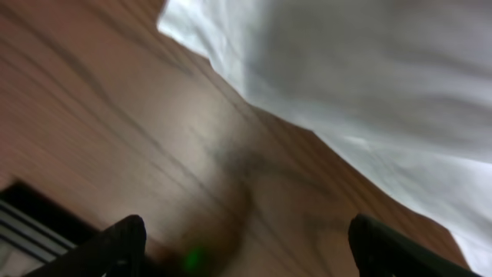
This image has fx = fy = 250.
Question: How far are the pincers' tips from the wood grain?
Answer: 15.2 centimetres away.

